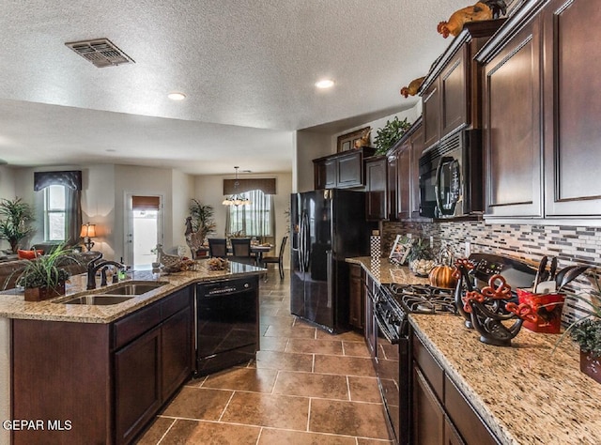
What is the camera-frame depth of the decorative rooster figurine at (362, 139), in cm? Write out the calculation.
Opposite edges: (365, 128), (365, 146)
Real size parallel to the image plane ≈ 23.8 cm
Apparent size = 146 - 128 = 18 px
Focal length ≈ 310 px
Depth = focal length · real size / apparent size = 310 · 23.8 / 18 = 409.9 cm
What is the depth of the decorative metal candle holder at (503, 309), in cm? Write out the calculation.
Opposite edges: (465, 292), (510, 343)
Real size parallel to the image plane ≈ 27.4 cm
Apparent size = √((510 - 465)² + (343 - 292)²) = 68 px
Depth = focal length · real size / apparent size = 310 · 27.4 / 68 = 124.9 cm
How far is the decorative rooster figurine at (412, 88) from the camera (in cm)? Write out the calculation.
Opposite edges: (400, 94), (425, 77)
Real size parallel to the image plane ≈ 22.1 cm
Apparent size = √((425 - 400)² + (94 - 77)²) = 30 px
Depth = focal length · real size / apparent size = 310 · 22.1 / 30 = 228.4 cm
